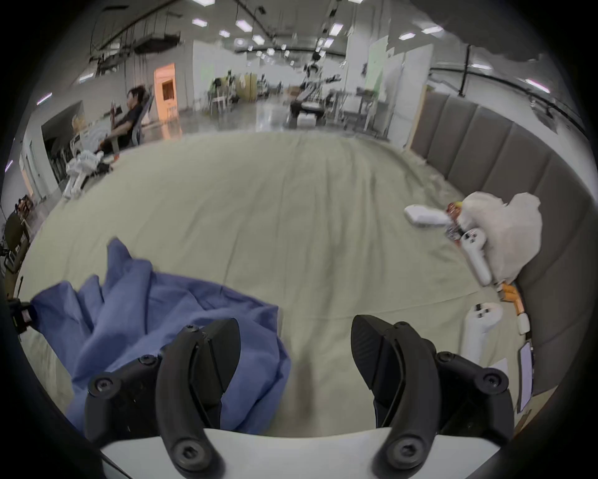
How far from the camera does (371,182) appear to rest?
390 mm

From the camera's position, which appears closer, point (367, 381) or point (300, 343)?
point (367, 381)

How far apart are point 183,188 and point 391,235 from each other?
43.0cm

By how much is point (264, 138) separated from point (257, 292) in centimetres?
58.4

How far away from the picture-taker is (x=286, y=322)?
0.174m

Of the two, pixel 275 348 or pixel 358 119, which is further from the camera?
pixel 358 119

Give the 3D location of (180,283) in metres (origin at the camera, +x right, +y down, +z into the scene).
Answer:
(-0.150, 0.055, 0.188)

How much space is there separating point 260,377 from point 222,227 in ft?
0.704

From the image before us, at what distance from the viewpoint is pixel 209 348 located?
6.7 centimetres

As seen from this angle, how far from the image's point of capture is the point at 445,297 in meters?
0.201

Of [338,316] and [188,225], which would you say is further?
[188,225]

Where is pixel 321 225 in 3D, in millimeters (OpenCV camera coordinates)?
(35, -23, 278)

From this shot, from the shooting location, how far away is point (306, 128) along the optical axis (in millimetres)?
2602

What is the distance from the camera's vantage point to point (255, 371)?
0.133m

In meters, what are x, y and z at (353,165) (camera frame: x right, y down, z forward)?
(0.150, -0.210, 0.454)

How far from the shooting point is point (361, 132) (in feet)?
9.314

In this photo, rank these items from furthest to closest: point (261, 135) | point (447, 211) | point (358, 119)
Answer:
point (358, 119)
point (261, 135)
point (447, 211)

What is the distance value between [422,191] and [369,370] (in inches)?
18.72

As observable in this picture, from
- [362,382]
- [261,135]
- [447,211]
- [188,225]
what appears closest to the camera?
[362,382]

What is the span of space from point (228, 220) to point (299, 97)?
3.962 m

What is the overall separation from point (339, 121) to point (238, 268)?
3963mm

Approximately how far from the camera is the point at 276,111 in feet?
12.223

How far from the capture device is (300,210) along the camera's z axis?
30.1 centimetres
